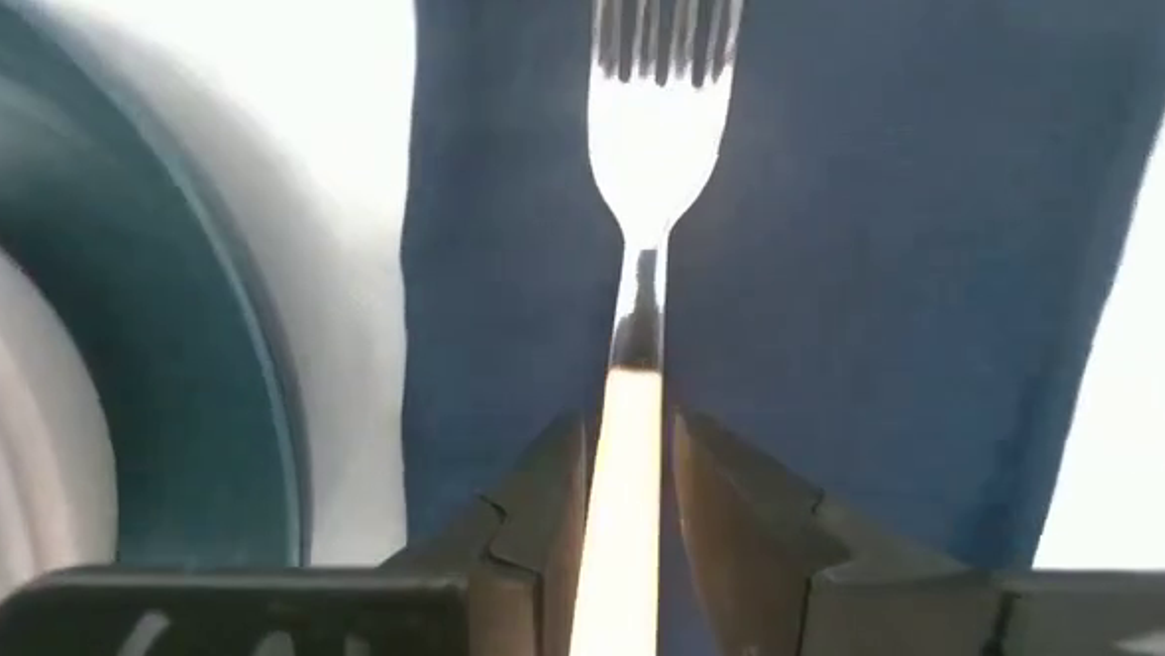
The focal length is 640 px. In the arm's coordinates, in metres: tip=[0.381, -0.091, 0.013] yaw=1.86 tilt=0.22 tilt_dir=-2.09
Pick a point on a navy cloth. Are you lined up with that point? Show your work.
Navy cloth: at (882, 262)
Spot straight below the gripper: (633, 411)
Offset right in the picture ≈ 0.044 m
Offset up in the picture ≈ 0.028 m
Picture right, in the arm's axes = (cos(yaw), sin(yaw)) = (cos(1.86), sin(1.86)) = (-0.285, 0.958)
Picture up, in the arm's axes = (-sin(yaw), cos(yaw)) = (-0.958, -0.285)
Move = offset right * picture right + offset up * picture up = 0.044 * (-0.285, 0.958) + 0.028 * (-0.958, -0.285) = (-0.039, 0.034) m
New position = tip + move = (0.381, -0.091) + (-0.039, 0.034) = (0.342, -0.057) m
Length of the move = sqrt((-0.039)^2 + 0.034^2) = 0.052 m
Lined up (within 0.02 m)? 0.052 >= 0.02, so no
